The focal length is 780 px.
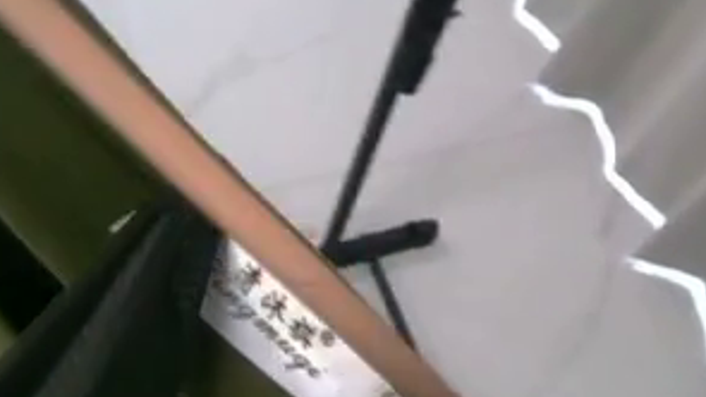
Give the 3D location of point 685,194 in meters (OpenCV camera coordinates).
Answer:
(0.603, -0.008, 1.339)

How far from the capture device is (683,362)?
4.279 feet

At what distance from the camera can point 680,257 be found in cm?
135.5

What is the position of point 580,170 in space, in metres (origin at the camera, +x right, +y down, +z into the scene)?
(0.445, -0.055, 1.469)

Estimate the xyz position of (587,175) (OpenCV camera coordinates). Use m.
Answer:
(0.459, -0.046, 1.468)

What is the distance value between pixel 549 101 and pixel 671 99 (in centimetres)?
27.3

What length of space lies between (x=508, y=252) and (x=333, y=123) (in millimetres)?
389

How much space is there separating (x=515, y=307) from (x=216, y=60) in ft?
2.256

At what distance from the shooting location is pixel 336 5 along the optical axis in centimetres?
156.5

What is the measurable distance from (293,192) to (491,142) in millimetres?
398

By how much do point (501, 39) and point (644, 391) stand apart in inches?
30.12

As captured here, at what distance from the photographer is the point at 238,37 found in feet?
4.836

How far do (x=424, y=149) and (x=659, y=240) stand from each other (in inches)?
18.38

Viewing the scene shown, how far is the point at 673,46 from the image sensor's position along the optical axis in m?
1.300

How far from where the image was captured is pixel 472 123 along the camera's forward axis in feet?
4.838

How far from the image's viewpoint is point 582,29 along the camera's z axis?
141.4 centimetres

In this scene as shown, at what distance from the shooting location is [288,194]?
4.350 feet

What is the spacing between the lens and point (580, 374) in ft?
4.126
